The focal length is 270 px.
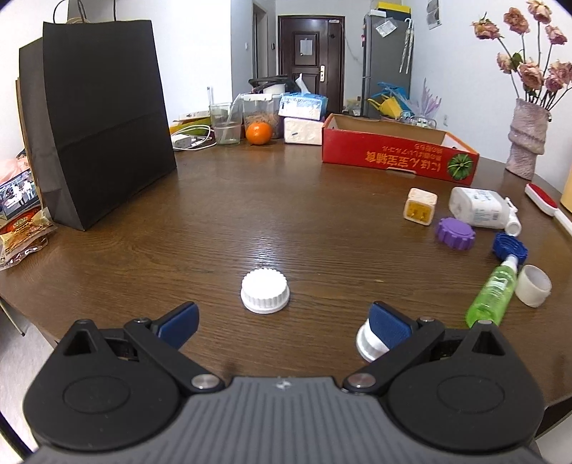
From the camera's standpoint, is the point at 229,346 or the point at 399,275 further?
the point at 399,275

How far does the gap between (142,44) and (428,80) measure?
2.561 meters

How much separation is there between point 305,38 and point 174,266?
16.440ft

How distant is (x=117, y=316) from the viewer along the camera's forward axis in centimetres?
20.2

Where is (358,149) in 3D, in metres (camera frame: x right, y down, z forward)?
(0.141, -0.170, 0.481)

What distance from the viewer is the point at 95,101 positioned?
284 mm

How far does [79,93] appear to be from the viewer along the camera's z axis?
251 millimetres

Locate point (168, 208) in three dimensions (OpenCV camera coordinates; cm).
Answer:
(-17.1, -4.3, 36.5)

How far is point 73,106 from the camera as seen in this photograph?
0.248 metres

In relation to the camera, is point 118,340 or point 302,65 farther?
point 302,65

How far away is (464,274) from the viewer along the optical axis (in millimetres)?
243

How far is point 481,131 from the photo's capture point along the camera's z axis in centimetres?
117.5

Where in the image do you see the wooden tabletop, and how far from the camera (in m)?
(250, 214), 0.346 m

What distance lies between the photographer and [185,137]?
0.622 m

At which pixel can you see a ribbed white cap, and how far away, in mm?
(265,291), 212 mm

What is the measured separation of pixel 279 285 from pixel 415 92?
3.028m

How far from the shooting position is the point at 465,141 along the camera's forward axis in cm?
138.8

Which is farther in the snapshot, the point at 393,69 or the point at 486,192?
the point at 393,69

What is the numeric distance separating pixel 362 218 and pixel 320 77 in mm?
4781
